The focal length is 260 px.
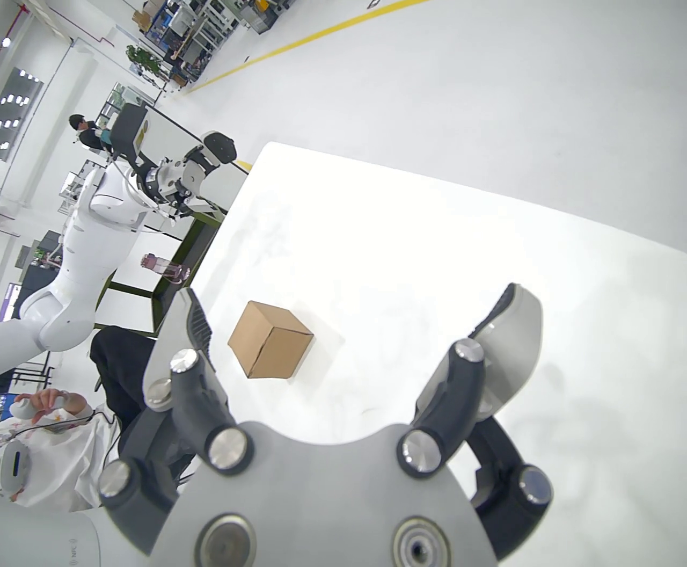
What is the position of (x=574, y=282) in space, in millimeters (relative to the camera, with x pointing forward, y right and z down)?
(217, 220, 10)

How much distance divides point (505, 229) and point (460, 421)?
0.884ft

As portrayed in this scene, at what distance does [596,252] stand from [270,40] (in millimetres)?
4169

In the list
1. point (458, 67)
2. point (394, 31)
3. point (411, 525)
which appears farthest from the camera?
point (394, 31)

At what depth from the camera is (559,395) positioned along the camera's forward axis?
7.93 inches

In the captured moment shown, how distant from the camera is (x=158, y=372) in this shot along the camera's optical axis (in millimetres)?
85

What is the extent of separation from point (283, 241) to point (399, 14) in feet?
6.859

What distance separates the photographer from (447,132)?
1.096m

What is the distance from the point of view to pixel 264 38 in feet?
10.336

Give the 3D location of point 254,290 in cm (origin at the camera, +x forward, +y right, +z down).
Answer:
(54.2, -17.0, 4.0)

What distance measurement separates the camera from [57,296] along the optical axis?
45.6 cm

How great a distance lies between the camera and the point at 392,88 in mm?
1420

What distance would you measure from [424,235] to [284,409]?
339 millimetres

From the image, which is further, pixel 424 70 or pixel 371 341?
pixel 424 70

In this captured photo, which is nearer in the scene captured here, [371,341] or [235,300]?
[371,341]

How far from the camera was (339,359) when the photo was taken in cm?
36.0

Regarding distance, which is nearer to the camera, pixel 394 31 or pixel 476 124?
pixel 476 124

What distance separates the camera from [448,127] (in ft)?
3.613

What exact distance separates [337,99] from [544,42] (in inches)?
47.32

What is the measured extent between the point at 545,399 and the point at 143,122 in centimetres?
57.4

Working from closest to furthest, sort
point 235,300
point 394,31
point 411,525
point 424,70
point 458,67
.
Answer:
point 411,525
point 235,300
point 458,67
point 424,70
point 394,31

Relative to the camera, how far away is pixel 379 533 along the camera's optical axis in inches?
1.71

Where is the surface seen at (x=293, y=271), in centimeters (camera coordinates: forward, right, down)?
(47.9, -7.6, 0.0)
